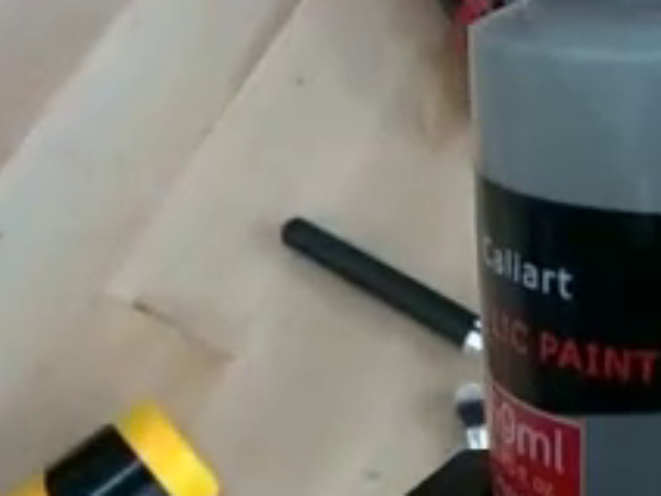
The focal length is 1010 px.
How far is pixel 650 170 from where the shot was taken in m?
0.070

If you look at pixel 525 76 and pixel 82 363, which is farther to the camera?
pixel 82 363

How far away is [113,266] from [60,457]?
0.058 metres

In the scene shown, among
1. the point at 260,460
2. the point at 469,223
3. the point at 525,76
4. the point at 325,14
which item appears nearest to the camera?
the point at 525,76

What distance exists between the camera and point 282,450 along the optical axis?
30.6 cm

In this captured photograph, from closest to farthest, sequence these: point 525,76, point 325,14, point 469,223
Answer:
point 525,76 → point 469,223 → point 325,14

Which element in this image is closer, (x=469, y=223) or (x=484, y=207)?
(x=484, y=207)

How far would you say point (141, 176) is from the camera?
34.1cm

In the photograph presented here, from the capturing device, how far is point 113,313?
1.062 ft

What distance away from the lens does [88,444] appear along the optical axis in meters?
0.281

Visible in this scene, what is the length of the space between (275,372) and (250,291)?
2.7cm

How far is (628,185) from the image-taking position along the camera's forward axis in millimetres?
71

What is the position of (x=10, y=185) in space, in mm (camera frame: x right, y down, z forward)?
(-93, -18, 340)

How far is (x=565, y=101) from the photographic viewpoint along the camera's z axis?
7.2 centimetres

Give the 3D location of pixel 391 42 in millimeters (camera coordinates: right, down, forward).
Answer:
(22, -71, 362)

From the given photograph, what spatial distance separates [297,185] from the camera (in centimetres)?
34.0

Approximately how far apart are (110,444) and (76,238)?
78mm

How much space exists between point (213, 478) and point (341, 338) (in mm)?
61

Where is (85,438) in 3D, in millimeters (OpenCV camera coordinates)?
(-62, 51, 287)

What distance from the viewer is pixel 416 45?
0.361 meters

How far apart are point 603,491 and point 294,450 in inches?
9.19
